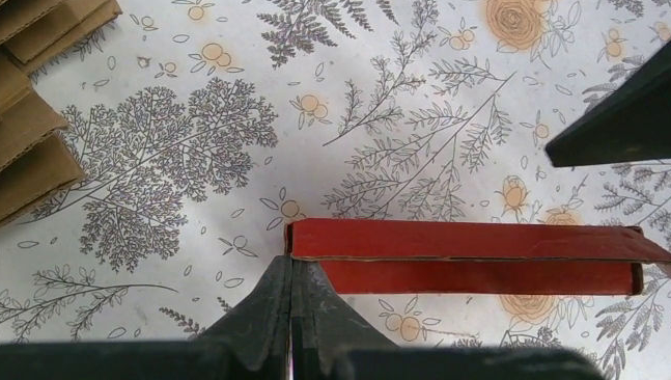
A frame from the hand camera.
Straight-line distance, the spot at 572,98 to the paper box at 470,259 (centimetres)? Number only.
21.2
Could you tell me how far apart the spot at 410,55 and the spot at 80,112 really are (centimetres)? Number only.
18.8
Estimate, in the real 3D scene, the distance from the spot at 618,264 to the spot at 634,253. Answer in centimetres. Number only.
0.7
what depth is the paper box at 470,259 at
Answer in centimetres. Number only.
14.1
Camera distance of the spot at 618,264 (centimetres)? Number only.
15.9
What's the depth to the spot at 572,98 (centimetres)? Number only.
30.3
